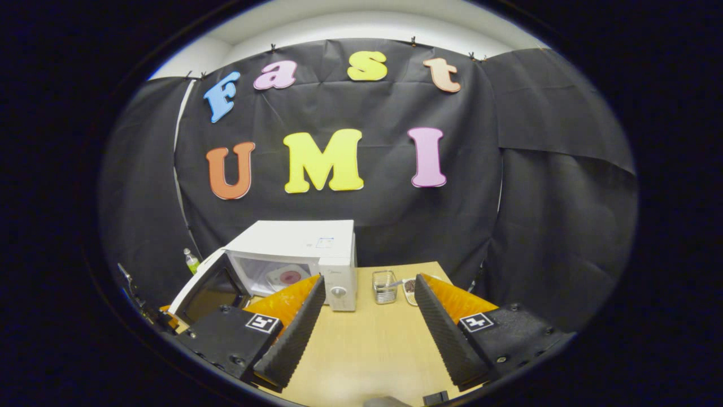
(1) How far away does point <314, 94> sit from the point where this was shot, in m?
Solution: 0.663 metres
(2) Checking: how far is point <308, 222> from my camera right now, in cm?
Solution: 69.9 centimetres
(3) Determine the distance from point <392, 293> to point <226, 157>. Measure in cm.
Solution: 98.4 centimetres
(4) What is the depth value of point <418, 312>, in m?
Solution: 0.484 metres
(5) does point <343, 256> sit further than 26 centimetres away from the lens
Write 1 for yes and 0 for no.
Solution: 1
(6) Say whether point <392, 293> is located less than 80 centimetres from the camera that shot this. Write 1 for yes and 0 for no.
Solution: 1
